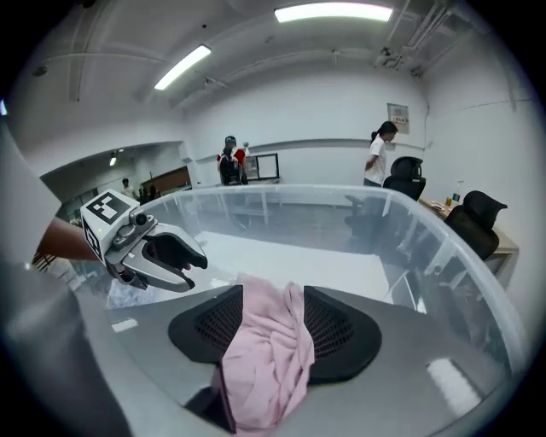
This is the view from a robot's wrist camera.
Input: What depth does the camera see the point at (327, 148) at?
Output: 2.21 m.
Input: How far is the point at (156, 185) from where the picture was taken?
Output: 4.47 m.
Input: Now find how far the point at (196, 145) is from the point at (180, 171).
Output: 1.28 m.
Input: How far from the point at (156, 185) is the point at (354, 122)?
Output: 7.20 m.
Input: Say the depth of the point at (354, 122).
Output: 1.75 m.
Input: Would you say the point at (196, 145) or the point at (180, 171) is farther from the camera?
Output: The point at (180, 171).
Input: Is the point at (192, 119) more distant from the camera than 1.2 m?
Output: Yes.
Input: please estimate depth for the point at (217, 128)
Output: 2.59 m.
